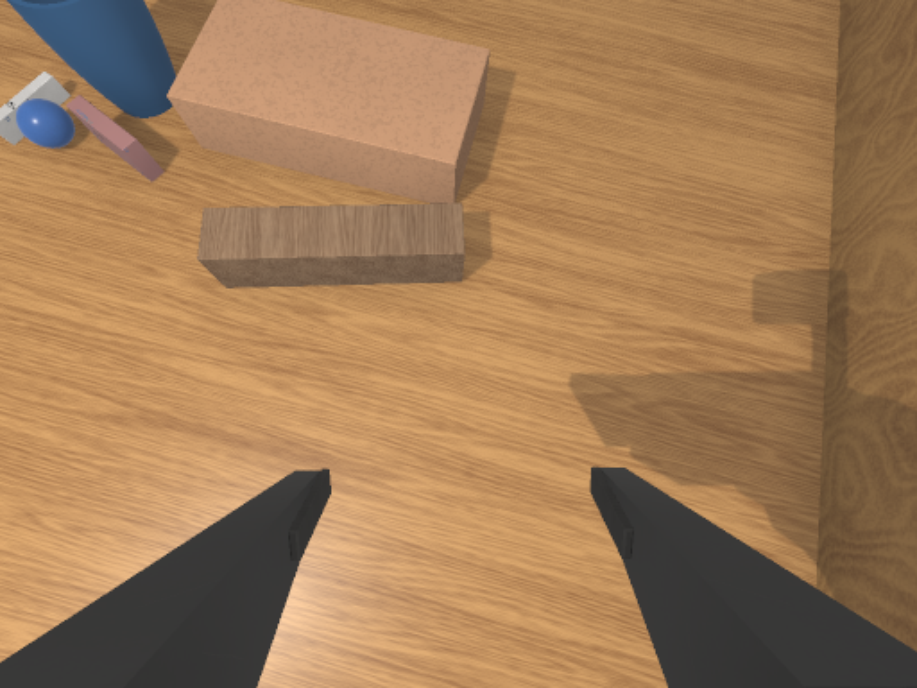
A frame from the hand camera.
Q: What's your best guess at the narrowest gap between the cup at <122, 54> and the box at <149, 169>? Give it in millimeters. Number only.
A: 13
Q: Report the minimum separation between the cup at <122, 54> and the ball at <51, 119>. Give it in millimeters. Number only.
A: 32
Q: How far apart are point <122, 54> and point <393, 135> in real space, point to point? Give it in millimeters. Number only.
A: 225
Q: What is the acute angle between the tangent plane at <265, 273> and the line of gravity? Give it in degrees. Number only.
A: 0
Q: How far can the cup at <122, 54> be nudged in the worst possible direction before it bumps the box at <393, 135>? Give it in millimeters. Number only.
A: 33
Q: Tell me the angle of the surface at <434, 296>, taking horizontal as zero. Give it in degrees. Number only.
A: 0
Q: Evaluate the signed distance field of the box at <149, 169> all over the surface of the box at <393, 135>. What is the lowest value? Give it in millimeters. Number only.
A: 40
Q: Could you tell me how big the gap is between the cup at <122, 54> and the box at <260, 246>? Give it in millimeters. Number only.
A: 145
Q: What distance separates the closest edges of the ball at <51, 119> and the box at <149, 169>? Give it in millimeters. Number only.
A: 14
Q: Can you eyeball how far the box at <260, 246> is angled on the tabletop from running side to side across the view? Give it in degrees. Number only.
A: 3
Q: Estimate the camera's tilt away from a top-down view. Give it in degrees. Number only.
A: 17
